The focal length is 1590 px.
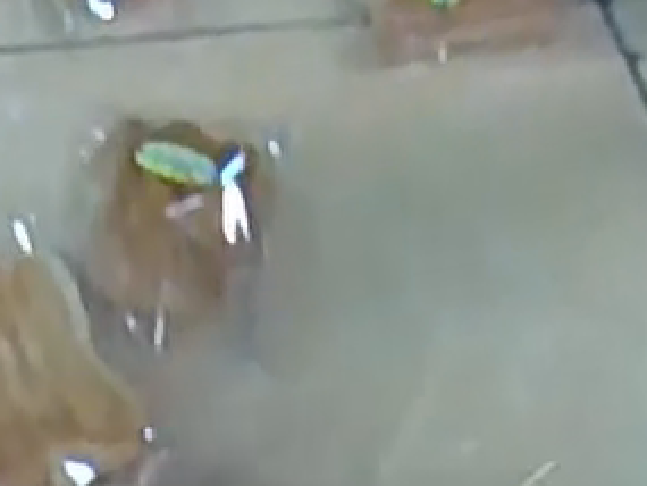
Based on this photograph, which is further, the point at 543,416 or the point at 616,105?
the point at 616,105

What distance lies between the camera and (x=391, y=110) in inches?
39.48

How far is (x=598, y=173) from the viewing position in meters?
1.00

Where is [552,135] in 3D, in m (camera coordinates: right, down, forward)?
(0.138, -0.065, 1.018)

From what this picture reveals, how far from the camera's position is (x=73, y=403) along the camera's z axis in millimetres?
803

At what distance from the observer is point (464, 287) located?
2.997ft

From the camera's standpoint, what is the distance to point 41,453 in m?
0.79

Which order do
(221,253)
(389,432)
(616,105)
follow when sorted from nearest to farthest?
(389,432)
(221,253)
(616,105)

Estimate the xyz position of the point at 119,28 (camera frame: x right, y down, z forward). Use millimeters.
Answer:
(-133, -140, 1043)

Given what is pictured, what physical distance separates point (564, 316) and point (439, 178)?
124 mm

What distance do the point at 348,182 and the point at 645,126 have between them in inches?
8.08

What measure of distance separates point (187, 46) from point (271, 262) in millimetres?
213

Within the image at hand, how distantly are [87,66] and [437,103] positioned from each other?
0.720ft

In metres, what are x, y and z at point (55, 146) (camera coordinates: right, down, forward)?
(-0.162, -0.059, 0.962)

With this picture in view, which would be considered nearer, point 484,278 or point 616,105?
point 484,278

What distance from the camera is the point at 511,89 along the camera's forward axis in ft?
3.40

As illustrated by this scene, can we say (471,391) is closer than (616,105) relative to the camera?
Yes

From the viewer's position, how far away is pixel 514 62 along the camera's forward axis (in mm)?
1050

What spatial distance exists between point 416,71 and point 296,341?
263 mm

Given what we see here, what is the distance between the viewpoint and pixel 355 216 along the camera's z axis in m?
0.93

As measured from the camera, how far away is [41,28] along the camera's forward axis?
1035mm

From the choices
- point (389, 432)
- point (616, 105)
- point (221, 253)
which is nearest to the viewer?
point (389, 432)

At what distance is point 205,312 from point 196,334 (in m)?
0.02
